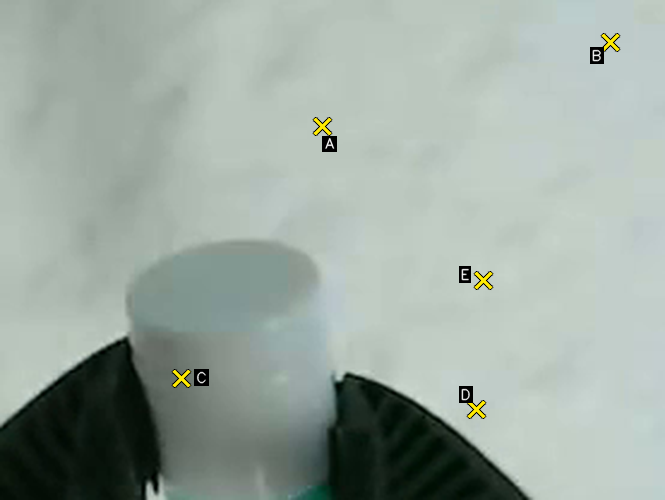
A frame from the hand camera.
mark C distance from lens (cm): 13
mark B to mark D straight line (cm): 9
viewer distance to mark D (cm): 24
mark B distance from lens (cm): 24
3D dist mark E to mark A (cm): 5
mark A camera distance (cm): 21
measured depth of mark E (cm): 24
